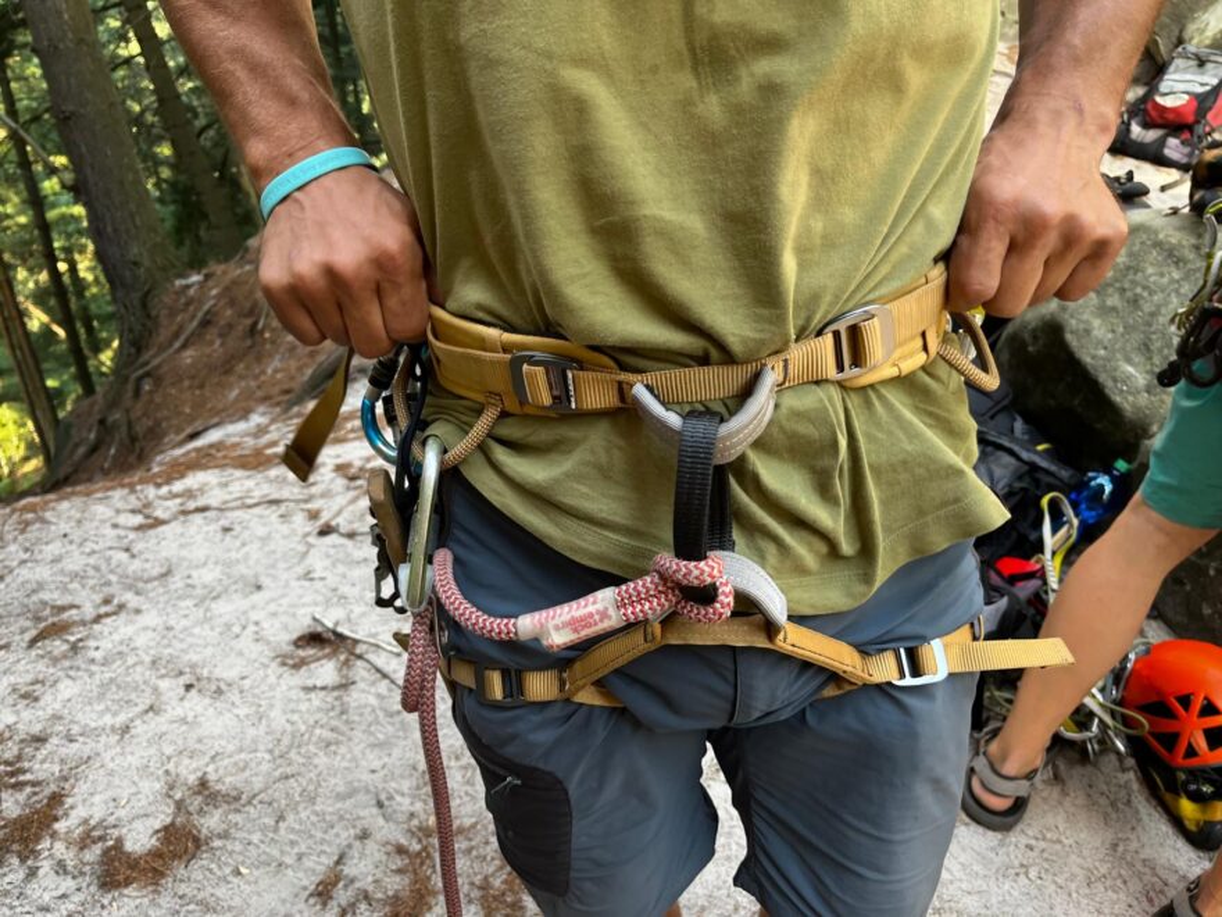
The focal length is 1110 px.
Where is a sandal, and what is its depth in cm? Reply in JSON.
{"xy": [996, 787], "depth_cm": 130.9}
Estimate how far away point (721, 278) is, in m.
0.615
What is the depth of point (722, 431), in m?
0.600
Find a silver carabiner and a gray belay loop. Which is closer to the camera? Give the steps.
Silver carabiner: pixel (422, 531), depth ≈ 68.7 cm
Gray belay loop: pixel (710, 478), depth ≈ 59.8 cm
Compare the depths: 59.8 < 68.7
Closer to the camera: gray belay loop
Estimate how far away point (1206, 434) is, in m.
1.084
